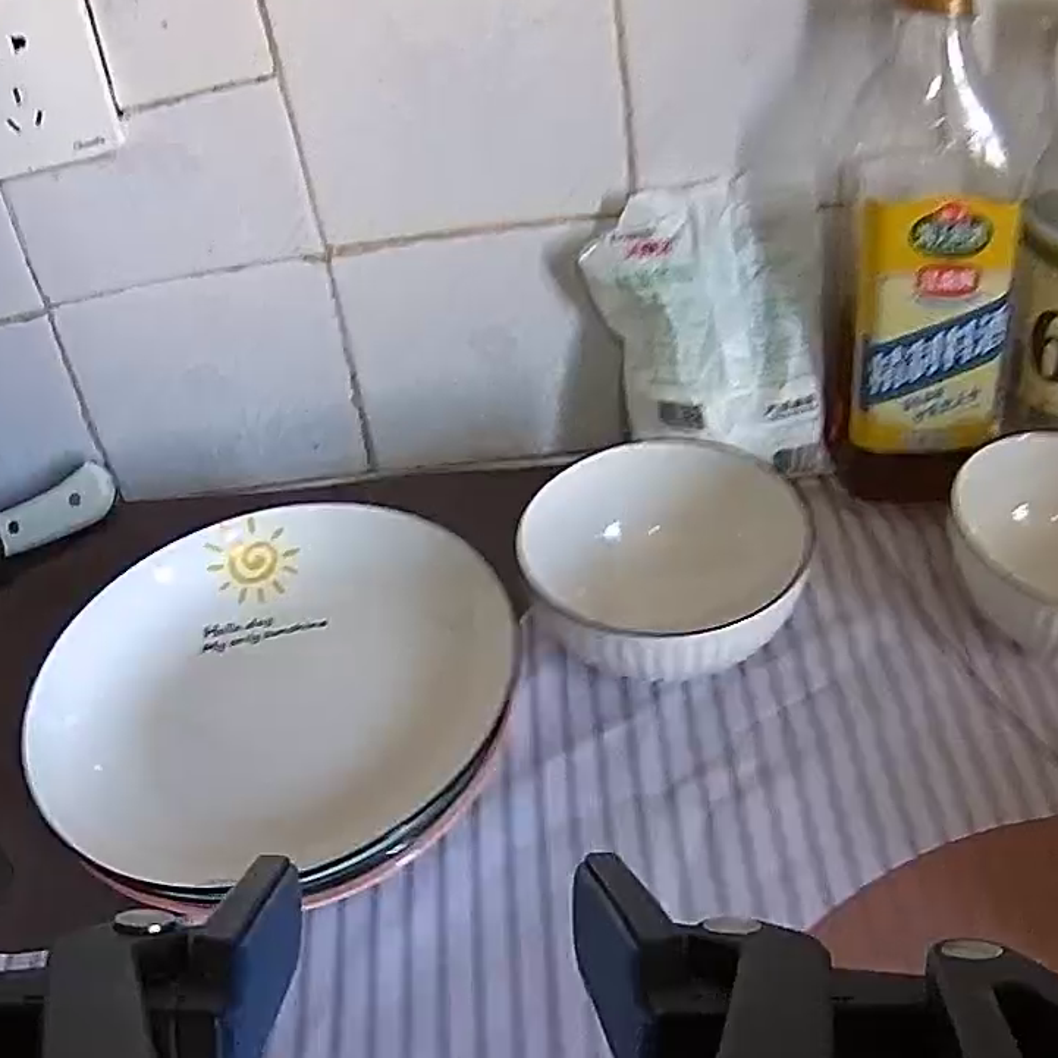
(1) Moving the white dish at (289, 675) horizontally to reach the bowl at (665, 556): right or left?
Options: right | left
Solution: right
(2) Based on the image, is the bowl at (665, 556) less than 0.068 m across?
Options: No | Yes
Solution: No
